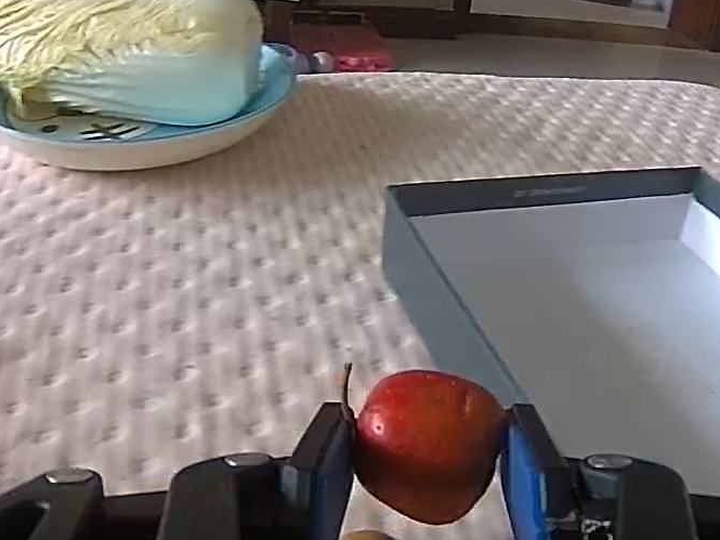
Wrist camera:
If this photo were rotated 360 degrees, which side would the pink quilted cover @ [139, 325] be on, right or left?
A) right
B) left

B

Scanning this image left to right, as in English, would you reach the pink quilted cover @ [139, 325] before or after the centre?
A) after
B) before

B

